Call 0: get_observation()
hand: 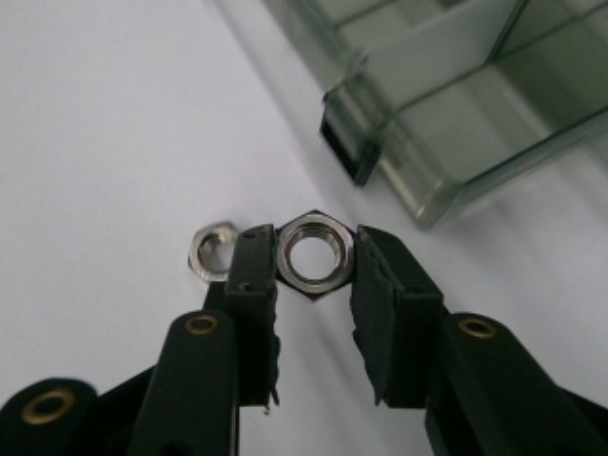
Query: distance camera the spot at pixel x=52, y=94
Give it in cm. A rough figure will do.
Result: Somewhere near 17 cm.
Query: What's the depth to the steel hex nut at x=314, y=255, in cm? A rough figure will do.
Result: The steel hex nut at x=314, y=255 sits about 14 cm away.
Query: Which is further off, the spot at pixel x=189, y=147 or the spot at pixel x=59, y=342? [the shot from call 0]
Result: The farther one is the spot at pixel x=189, y=147.
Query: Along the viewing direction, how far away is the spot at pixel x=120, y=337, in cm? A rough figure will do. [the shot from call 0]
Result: It's about 14 cm away.
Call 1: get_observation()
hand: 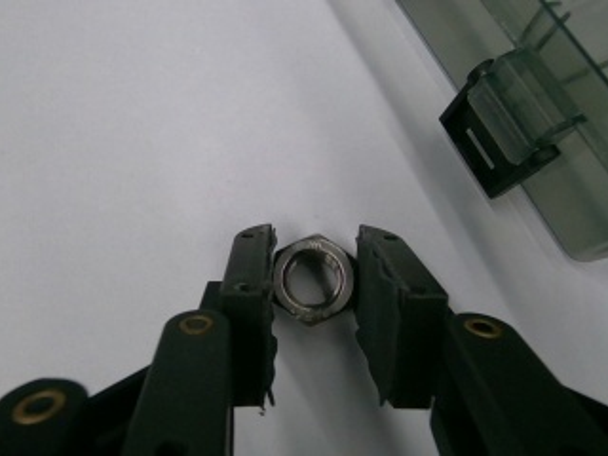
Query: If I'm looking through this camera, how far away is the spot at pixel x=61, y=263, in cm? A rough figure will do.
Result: About 11 cm from the camera.
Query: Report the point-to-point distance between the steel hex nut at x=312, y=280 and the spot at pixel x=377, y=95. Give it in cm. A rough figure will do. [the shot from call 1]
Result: Around 6 cm, point to point.
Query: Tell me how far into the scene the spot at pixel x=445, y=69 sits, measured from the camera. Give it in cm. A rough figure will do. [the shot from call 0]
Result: Approximately 15 cm.
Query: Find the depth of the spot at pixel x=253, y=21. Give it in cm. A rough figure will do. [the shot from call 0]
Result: Roughly 18 cm.
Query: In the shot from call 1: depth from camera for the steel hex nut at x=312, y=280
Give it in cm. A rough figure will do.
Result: Around 9 cm.
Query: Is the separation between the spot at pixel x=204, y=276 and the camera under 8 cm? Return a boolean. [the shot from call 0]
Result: False
